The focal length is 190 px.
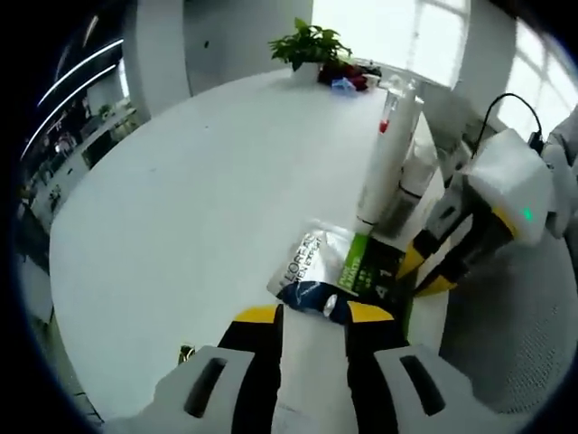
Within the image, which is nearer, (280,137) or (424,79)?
(280,137)

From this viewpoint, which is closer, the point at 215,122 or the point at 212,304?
the point at 212,304

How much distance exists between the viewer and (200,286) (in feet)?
0.607

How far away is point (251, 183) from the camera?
0.289 meters

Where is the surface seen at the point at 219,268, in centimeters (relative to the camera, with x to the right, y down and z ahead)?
(-10.2, 5.2, 20.1)

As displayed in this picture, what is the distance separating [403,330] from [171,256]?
0.965 ft

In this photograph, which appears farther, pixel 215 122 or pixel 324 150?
pixel 215 122

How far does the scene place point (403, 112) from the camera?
0.349ft

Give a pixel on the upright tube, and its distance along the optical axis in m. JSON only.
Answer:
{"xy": [384, 157], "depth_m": 0.144}

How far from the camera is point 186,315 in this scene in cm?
16.2

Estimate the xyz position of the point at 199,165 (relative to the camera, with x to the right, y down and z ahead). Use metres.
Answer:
(-0.216, -0.115, 0.322)

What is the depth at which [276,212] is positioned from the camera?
0.838 feet

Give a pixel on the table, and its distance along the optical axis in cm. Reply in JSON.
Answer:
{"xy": [199, 199], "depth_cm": 26.6}

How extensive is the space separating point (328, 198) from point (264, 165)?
133 mm

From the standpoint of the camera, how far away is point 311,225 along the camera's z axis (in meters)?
0.244

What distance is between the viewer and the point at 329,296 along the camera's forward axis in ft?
0.604

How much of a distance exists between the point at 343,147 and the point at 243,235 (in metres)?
0.269

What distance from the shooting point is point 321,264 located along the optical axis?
0.208m

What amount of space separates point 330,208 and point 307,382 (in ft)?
0.708
